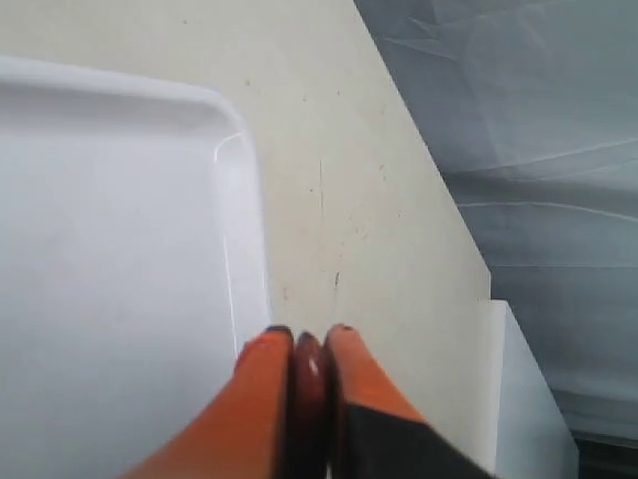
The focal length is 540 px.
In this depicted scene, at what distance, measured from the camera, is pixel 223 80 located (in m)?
0.226

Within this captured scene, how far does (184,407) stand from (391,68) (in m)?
0.435

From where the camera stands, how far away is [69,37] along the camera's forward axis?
0.527 ft

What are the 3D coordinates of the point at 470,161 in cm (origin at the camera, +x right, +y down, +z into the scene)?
(18.2, -9.4, 65.5)

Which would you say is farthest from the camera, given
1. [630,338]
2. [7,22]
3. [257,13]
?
[630,338]

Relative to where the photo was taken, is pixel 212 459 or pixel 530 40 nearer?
pixel 212 459

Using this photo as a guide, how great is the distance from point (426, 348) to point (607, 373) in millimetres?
948

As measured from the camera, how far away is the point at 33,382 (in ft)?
0.485

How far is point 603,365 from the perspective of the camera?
1.179m

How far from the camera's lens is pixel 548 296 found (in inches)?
37.08

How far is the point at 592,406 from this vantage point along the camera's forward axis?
1.490 meters

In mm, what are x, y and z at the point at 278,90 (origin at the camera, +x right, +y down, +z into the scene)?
(-20, -74, 265)

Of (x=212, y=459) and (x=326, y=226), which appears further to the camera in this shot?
(x=326, y=226)

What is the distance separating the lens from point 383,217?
1.272 feet

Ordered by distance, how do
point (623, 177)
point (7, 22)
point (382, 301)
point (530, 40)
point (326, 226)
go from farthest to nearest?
point (623, 177) → point (530, 40) → point (382, 301) → point (326, 226) → point (7, 22)

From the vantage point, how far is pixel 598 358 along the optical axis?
45.31 inches

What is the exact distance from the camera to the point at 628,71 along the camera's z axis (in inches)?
19.49

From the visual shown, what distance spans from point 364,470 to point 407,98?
0.549 m

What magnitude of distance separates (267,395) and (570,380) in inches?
55.83

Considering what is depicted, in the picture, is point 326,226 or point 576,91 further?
point 576,91

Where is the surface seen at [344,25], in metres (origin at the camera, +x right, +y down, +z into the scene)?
(0.016, -0.133, 0.335)

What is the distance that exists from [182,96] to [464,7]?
35.9 centimetres

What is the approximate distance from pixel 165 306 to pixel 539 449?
3.120 feet
